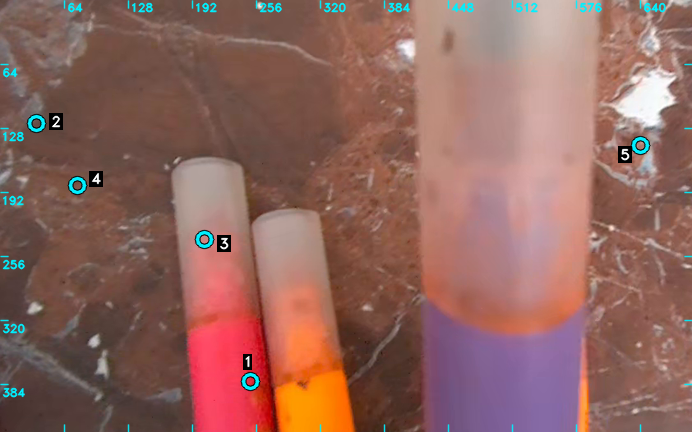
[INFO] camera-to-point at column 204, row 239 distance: 139 millimetres
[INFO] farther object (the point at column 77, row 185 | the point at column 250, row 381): the point at column 77, row 185
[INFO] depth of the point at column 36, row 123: 165 millimetres
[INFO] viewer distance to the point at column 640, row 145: 141 millimetres
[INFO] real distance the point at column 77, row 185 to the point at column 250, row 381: 66 millimetres
